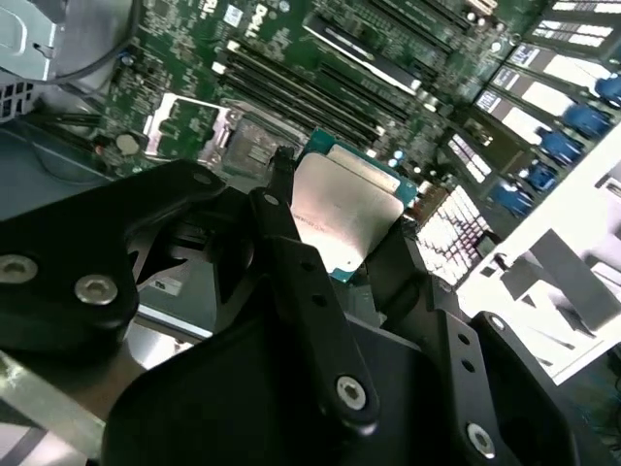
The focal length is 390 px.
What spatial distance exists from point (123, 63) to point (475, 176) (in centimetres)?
30.3

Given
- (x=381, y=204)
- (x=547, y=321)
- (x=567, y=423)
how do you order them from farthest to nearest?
(x=547, y=321) > (x=381, y=204) > (x=567, y=423)

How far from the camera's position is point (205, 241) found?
0.103 m

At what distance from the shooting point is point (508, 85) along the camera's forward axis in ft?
1.087

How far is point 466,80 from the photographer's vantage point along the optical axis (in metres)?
0.327

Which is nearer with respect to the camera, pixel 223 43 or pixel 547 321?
pixel 223 43

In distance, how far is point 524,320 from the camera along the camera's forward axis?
50.0cm

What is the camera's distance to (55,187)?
0.330m

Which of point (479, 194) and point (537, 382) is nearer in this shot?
point (537, 382)

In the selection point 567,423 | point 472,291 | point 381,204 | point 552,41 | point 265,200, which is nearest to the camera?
point 567,423

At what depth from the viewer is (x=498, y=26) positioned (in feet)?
0.986

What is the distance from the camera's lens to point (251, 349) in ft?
0.232

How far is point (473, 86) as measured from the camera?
1.085 feet

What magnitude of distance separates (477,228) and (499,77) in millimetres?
140

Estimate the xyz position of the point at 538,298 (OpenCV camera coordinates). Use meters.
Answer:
(0.283, 0.083, 0.471)

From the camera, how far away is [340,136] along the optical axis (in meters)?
0.356

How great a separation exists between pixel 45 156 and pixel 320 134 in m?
0.334

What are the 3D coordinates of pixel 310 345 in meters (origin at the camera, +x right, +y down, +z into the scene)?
(0.000, 0.020, 0.066)

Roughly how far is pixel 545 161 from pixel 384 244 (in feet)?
0.537

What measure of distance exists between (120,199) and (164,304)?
220mm

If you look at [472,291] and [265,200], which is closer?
[265,200]

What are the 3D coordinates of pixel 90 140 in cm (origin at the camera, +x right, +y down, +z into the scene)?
(-21.8, -9.1, 38.2)
